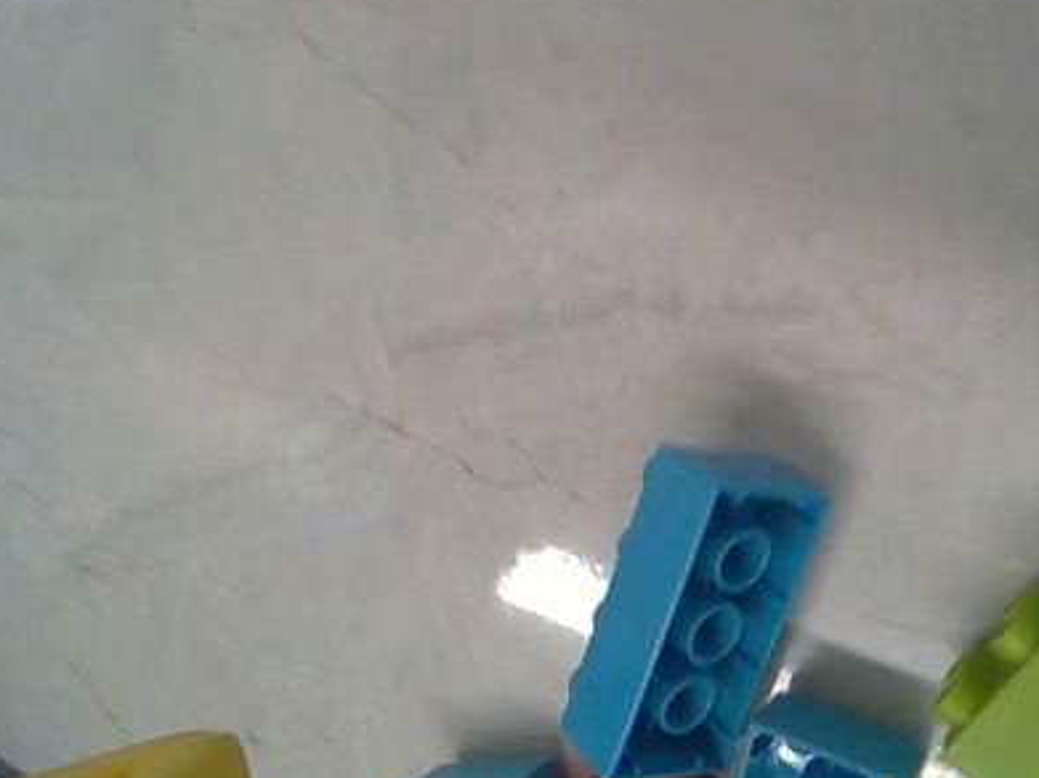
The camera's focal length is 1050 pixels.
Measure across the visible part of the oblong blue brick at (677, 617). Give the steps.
Physical size ~ 3.7 cm
Endpoints: (607, 592), (774, 652)
Size in pixels = sqrt((774 - 607)**2 + (652 - 592)**2) = 177 px
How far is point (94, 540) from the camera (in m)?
0.30
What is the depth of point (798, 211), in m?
0.21
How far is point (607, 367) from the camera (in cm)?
23.2
